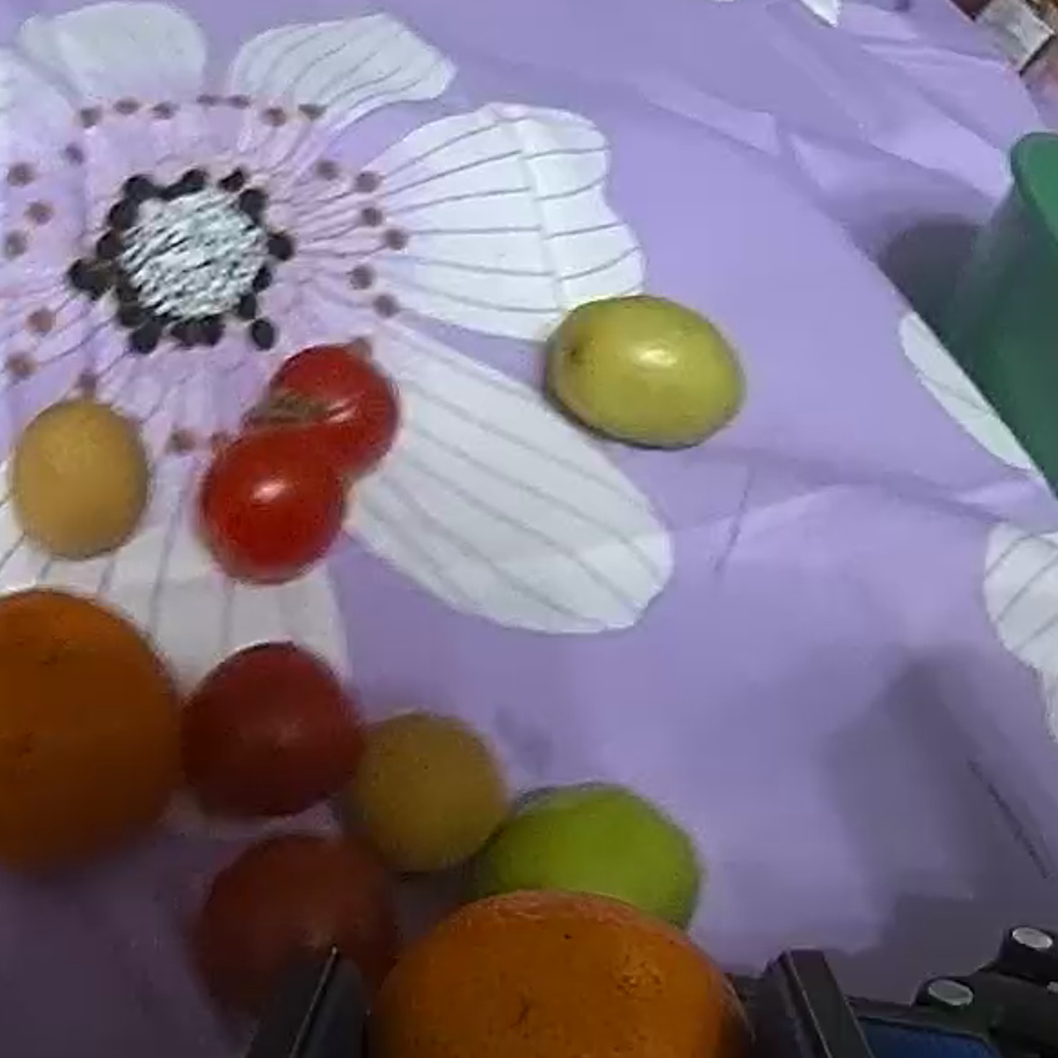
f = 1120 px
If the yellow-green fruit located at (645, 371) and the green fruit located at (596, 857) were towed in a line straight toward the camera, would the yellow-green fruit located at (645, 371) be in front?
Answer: no
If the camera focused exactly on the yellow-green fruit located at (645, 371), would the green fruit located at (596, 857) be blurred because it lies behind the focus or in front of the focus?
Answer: in front of the focus
